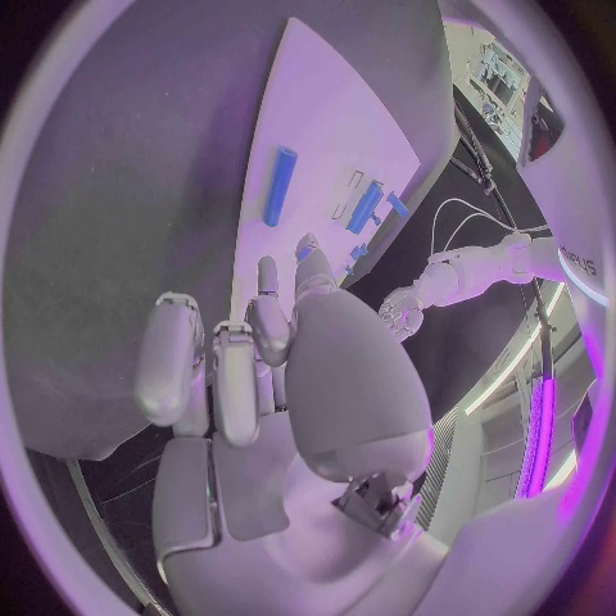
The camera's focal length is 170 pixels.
Depth reading at the surface at (241, 250)?
[A] 0.150 meters [B] 0.093 meters
A
whats closer to the camera the surface at (276, 229) or the surface at (270, 150)
[A] the surface at (270, 150) [B] the surface at (276, 229)
A
Between the surface at (276, 229) and the surface at (241, 250), how far is it?
[A] 0.038 meters [B] 0.066 meters
A
how far away is the surface at (272, 149) from the surface at (243, 190)
[A] 0.032 meters [B] 0.057 meters [C] 0.101 meters
A
